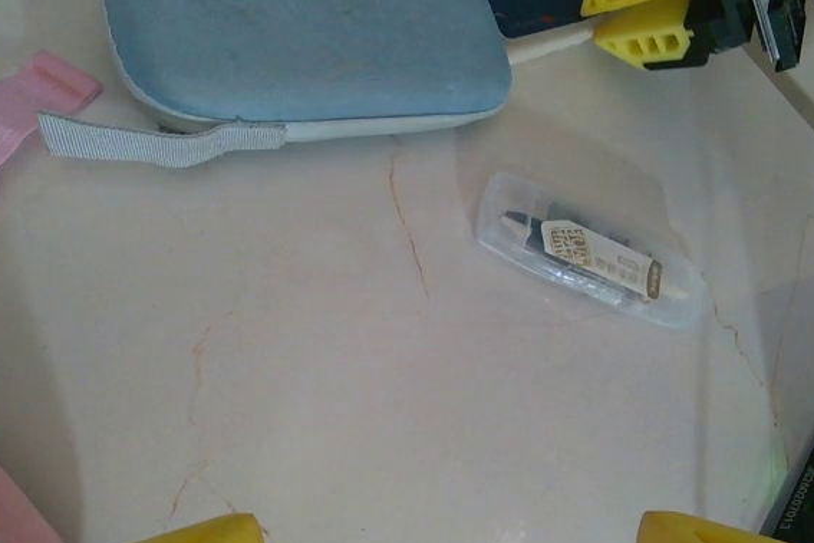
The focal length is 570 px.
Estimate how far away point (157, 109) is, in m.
0.214
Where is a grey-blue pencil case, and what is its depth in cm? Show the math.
Position in the image: (312, 53)
Opposite edges: (122, 78), (510, 78)
Apparent span = 510 − 122 = 388 px
Real span ≈ 16.8 cm
Distance from the camera = focal length × real span ÷ apparent span = 570 × 16.8 ÷ 388 = 24.7 cm
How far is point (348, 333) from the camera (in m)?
0.246
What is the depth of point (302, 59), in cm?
23.0
